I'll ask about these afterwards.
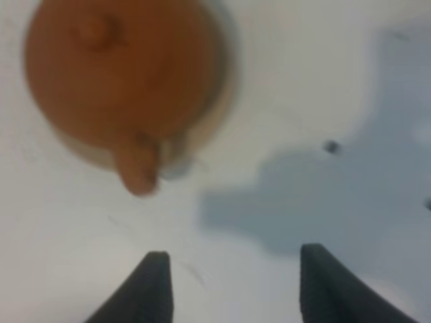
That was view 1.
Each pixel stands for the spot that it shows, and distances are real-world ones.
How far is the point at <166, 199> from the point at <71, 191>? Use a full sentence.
The segment joining the point at <166, 199> and the point at <71, 191> has a length of 54mm.

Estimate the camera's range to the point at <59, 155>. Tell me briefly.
The scene depth at the point at <59, 155> is 232mm.

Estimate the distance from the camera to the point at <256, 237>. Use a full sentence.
The photo places the point at <256, 237> at a depth of 232mm.

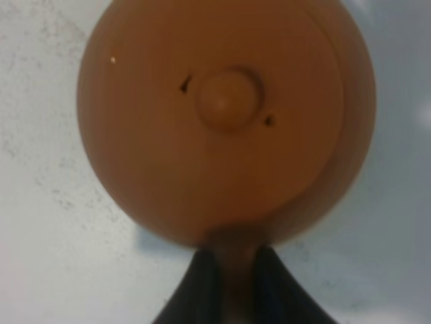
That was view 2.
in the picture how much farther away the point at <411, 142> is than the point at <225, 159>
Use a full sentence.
The point at <411, 142> sits deeper in the scene than the point at <225, 159>, by 40mm.

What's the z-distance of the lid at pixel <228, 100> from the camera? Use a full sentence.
The camera is separated from the lid at pixel <228, 100> by 119mm.

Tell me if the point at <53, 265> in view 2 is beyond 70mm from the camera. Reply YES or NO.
YES

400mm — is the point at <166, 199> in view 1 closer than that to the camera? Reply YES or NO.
YES

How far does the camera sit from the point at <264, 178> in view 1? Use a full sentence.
The estimated depth of the point at <264, 178> in view 1 from the camera is 229mm.

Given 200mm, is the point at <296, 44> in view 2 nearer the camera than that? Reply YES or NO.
YES

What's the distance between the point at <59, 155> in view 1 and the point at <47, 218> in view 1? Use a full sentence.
The distance from the point at <59, 155> in view 1 to the point at <47, 218> in view 1 is 36mm.

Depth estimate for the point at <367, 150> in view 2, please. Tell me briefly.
The depth of the point at <367, 150> in view 2 is 158mm.

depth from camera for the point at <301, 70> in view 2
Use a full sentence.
The scene depth at the point at <301, 70> in view 2 is 126mm.

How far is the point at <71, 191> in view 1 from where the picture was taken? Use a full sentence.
The point at <71, 191> in view 1 is at a depth of 232mm.

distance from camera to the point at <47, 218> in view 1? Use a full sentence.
The photo places the point at <47, 218> in view 1 at a depth of 232mm.

